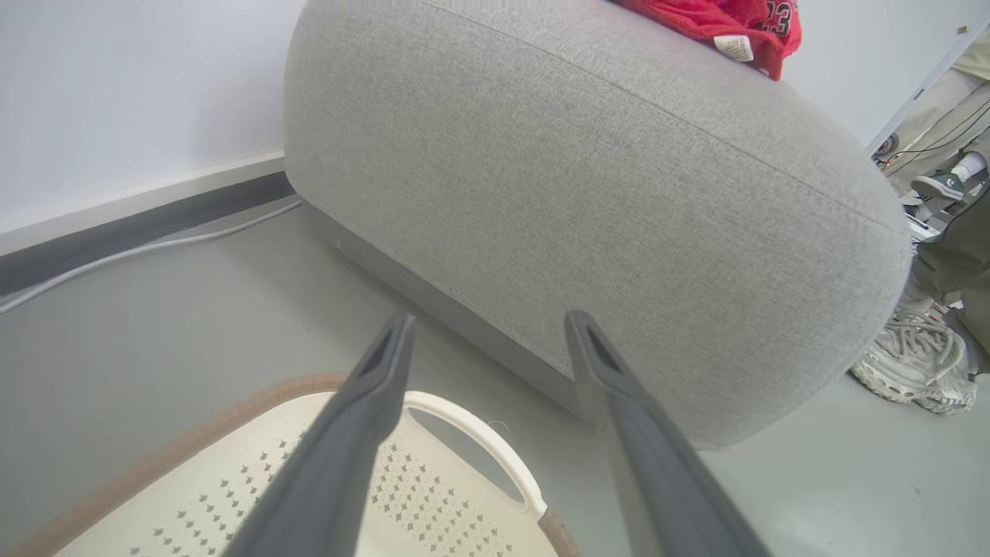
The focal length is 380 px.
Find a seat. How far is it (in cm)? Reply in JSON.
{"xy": [619, 193], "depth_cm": 25.2}
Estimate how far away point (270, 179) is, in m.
0.54
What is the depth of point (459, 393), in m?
0.43
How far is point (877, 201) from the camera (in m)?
0.23
